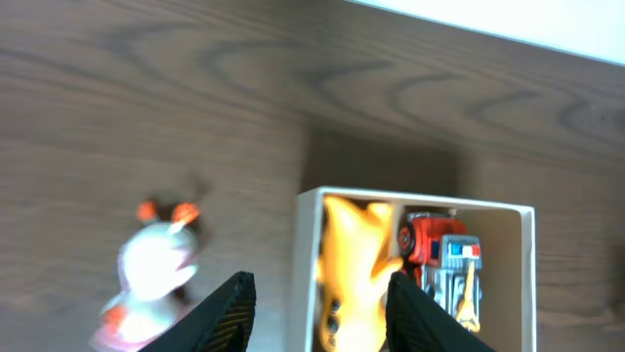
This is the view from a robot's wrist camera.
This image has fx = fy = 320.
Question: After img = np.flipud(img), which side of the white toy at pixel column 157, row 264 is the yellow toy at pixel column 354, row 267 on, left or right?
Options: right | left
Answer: right

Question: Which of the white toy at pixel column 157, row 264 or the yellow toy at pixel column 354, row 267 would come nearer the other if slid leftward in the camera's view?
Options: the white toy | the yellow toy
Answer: the yellow toy

